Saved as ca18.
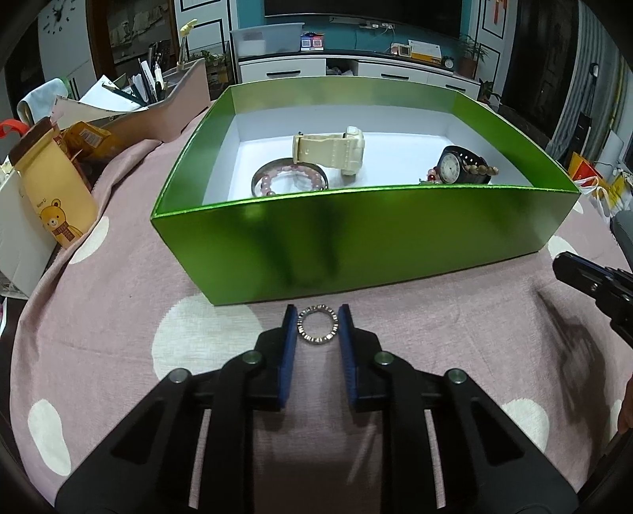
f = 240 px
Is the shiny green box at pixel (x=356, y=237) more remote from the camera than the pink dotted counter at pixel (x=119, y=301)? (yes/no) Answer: No.
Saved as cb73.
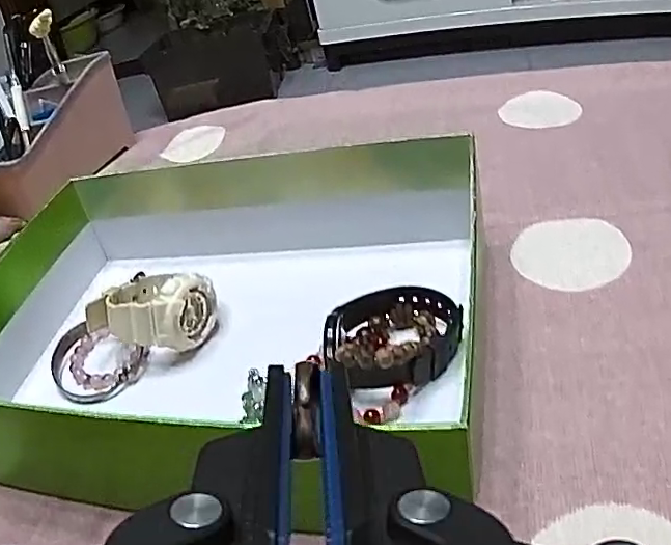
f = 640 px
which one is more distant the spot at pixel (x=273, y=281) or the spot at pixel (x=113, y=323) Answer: The spot at pixel (x=273, y=281).
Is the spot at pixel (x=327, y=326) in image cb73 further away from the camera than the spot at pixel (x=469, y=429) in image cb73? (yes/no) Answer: Yes.
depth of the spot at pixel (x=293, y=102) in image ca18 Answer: ~0.225 m.
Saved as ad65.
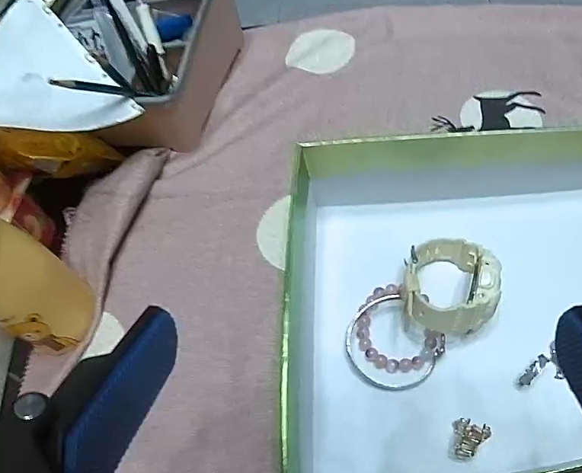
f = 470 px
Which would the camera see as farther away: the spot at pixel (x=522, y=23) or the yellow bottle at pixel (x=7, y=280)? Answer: The spot at pixel (x=522, y=23).
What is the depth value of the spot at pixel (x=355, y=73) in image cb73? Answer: ~1.929 m.
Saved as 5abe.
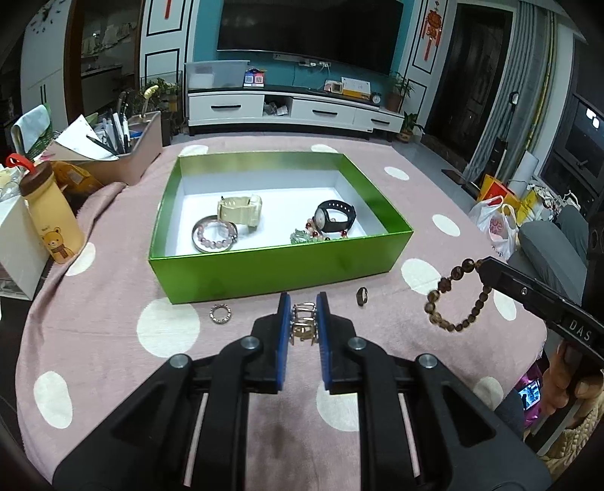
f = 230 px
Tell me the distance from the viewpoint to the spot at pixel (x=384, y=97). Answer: ~2.060 m.
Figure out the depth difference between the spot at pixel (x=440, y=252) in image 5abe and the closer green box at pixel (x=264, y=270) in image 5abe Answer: ~0.135 m.
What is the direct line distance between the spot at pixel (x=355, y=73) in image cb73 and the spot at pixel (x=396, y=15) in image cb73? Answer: ~0.232 m.
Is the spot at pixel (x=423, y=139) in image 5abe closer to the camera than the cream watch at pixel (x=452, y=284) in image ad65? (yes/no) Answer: No.
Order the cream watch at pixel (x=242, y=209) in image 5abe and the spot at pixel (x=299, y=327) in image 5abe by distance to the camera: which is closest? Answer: The spot at pixel (x=299, y=327) in image 5abe.
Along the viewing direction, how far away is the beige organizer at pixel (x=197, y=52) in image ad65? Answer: ~0.380 m.
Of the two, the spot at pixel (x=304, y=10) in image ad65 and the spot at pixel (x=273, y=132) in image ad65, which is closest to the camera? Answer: The spot at pixel (x=273, y=132) in image ad65.
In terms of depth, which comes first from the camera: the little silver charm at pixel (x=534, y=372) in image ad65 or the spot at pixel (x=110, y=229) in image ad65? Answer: The little silver charm at pixel (x=534, y=372) in image ad65.
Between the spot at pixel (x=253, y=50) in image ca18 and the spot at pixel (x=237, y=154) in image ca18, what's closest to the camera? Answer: The spot at pixel (x=237, y=154) in image ca18.
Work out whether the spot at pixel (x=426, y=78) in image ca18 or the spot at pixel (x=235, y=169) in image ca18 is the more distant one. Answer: The spot at pixel (x=426, y=78) in image ca18.
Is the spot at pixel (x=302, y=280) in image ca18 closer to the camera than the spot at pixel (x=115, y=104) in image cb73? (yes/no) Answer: Yes.
